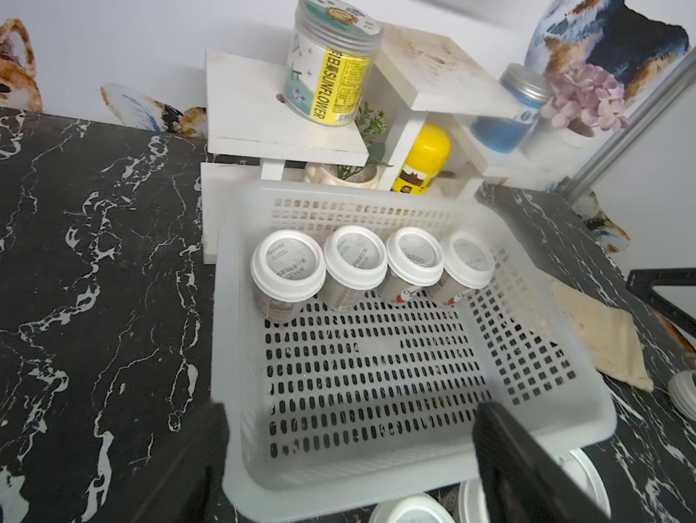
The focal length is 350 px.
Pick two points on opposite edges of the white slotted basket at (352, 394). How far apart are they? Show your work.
True size ≈ 25.6 cm
Edge pixels: (364, 190), (427, 489)
Apparent size = sqrt((427 - 364)^2 + (489 - 190)^2) = 306 px
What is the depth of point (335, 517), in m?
0.283
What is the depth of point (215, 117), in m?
0.301
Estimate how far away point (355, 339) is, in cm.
38.4
